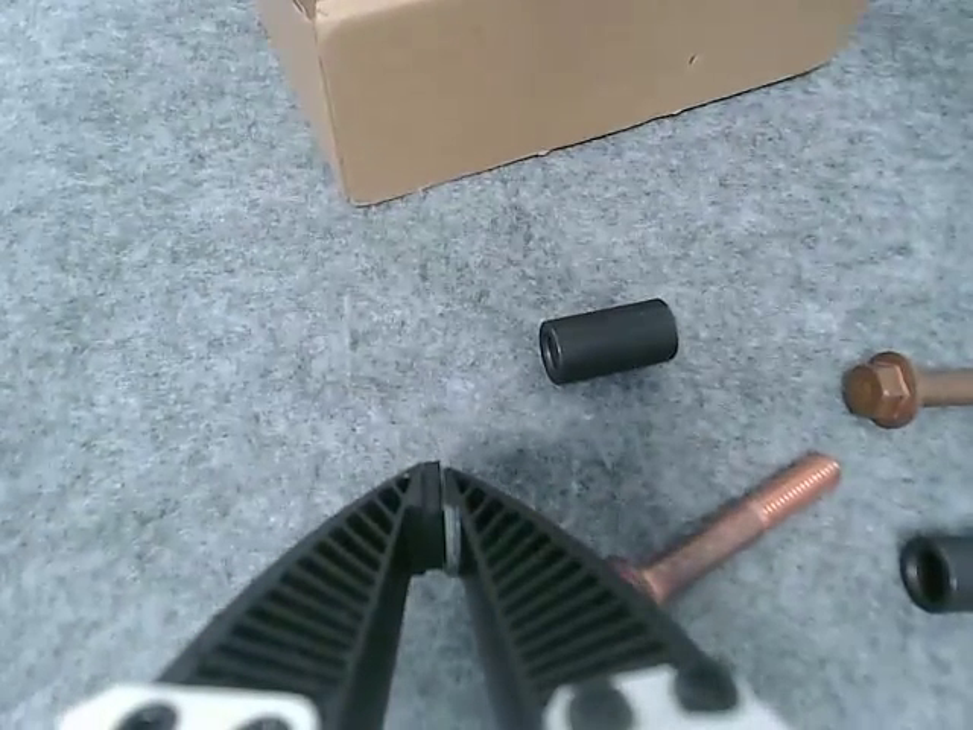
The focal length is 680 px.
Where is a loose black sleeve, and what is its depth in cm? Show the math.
Position in the image: (608, 339)
Edge pixels: (542, 355), (676, 328)
Span in the image = sqrt((676 - 542)^2 + (355 - 328)^2) = 137 px
True span: about 3.7 cm
Distance from the camera = focal length * true span / span in the image = 680 * 3.7 / 137 = 18.4 cm
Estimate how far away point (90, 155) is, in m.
0.221
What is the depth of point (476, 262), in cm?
21.0
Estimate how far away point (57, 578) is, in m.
0.164
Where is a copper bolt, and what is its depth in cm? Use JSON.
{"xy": [738, 525], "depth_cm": 16.7}
